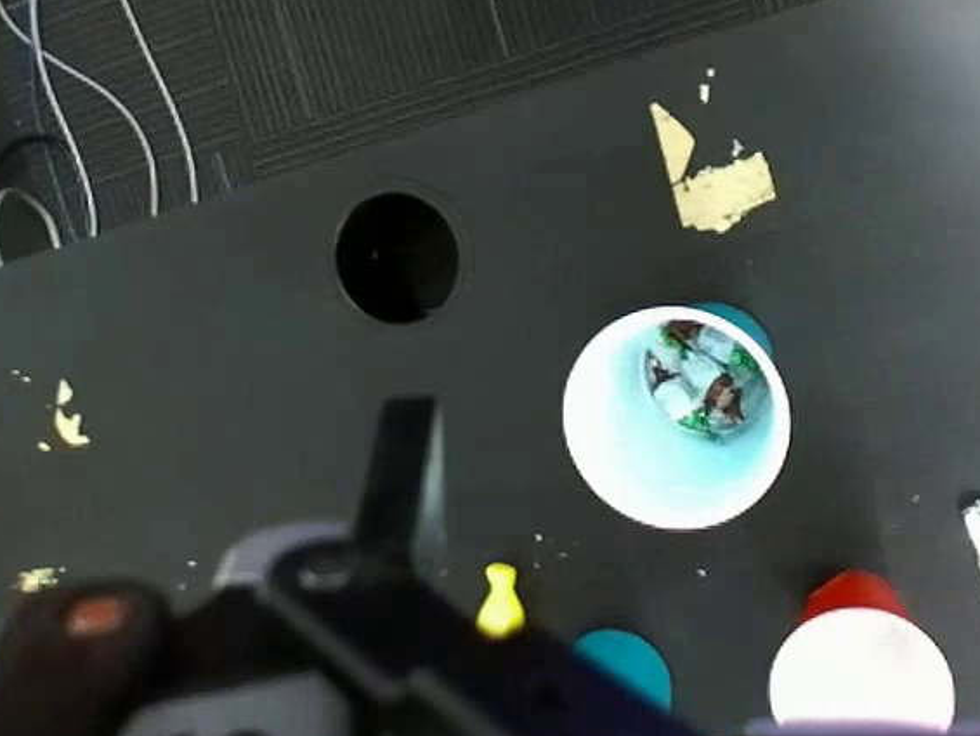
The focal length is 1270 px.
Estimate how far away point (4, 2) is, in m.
1.589
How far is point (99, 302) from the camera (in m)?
0.749
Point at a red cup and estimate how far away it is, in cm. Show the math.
Pixel: (850, 596)
Edges: (808, 599), (895, 592)
Span in the image = √((895 − 808)² + (599 − 592)²) = 87 px
Actual span ≈ 4.1 cm
Distance from the camera = focal length × actual span / span in the image = 1270 × 4.1 / 87 = 59.9 cm
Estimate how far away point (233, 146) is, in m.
1.534
